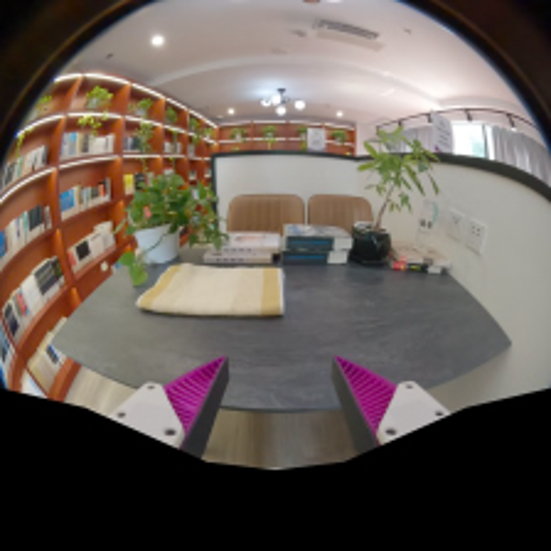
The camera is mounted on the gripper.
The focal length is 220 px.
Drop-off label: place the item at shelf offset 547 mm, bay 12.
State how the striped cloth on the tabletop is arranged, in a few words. Folded and lying flat
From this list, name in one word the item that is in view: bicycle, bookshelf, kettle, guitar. Bookshelf
From where this photo was taken, how far away is the cream towel at (212, 291)? 48.1 centimeters
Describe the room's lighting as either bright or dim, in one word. Bright
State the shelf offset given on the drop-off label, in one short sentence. The shelf offset is 547 mm.
